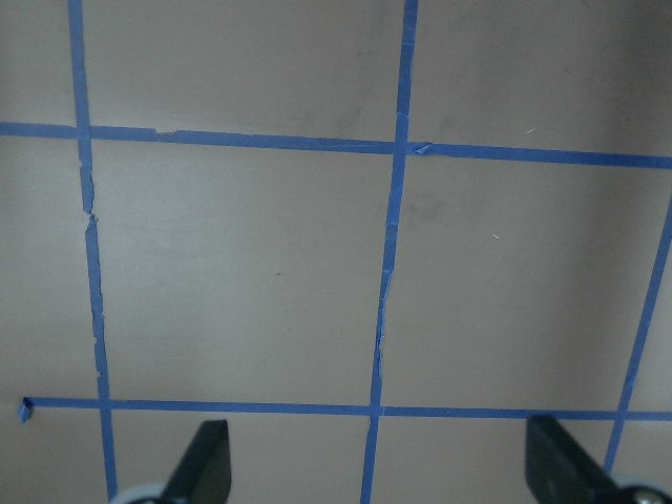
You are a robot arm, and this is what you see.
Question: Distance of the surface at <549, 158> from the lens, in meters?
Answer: Around 0.388 meters.

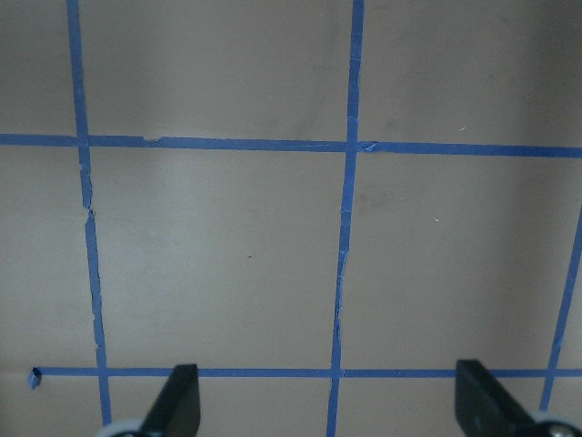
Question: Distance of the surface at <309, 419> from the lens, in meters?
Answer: Around 0.459 meters.

